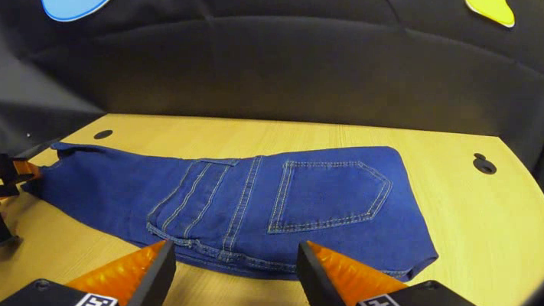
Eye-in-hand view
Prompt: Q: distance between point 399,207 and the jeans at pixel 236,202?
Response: 17.4 cm

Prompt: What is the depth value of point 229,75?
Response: 44.2 cm

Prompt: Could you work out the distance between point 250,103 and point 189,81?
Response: 14.1 cm

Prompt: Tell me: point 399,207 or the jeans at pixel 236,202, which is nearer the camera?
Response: Point 399,207

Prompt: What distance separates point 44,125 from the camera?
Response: 55.8 cm

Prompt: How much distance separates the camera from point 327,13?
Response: 32.1 cm

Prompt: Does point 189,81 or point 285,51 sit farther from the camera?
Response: Point 189,81

